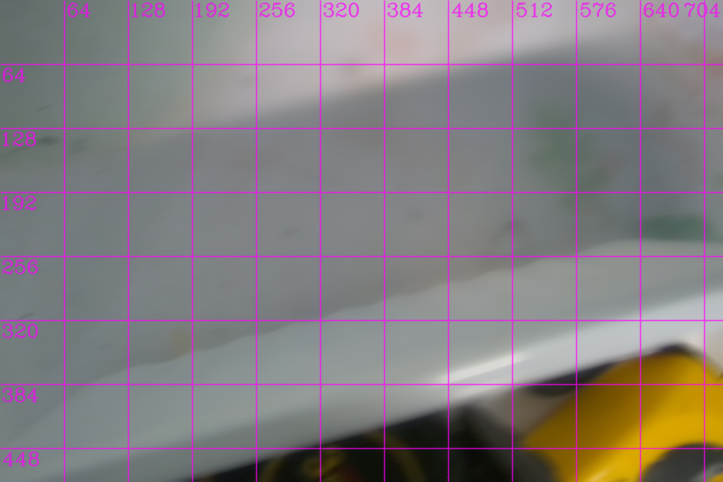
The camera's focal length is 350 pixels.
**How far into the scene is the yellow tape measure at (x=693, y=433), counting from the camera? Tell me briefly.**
Somewhere near 9.4 cm.

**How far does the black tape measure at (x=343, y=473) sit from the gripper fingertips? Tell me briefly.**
About 1.9 cm from the black tape measure at (x=343, y=473).

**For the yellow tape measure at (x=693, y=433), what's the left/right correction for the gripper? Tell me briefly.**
10.2 cm to the right.

